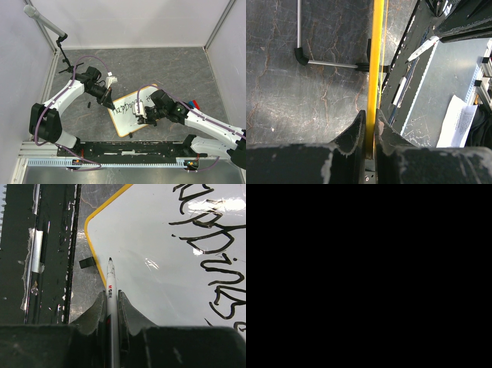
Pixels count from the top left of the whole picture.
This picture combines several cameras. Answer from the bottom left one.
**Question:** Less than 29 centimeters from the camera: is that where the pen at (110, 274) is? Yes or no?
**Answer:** Yes

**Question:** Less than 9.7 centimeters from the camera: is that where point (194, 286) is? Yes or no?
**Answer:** No

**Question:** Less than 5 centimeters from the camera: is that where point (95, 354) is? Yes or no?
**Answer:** No

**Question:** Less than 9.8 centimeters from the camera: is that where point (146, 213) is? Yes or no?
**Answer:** No

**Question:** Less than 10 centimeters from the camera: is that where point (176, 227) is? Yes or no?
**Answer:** No

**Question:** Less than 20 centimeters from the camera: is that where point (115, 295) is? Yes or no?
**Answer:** Yes

